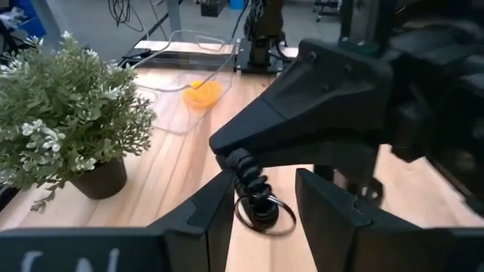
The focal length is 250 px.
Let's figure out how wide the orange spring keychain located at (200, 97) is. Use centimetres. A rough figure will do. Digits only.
9
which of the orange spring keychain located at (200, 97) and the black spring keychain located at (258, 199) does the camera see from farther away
orange spring keychain
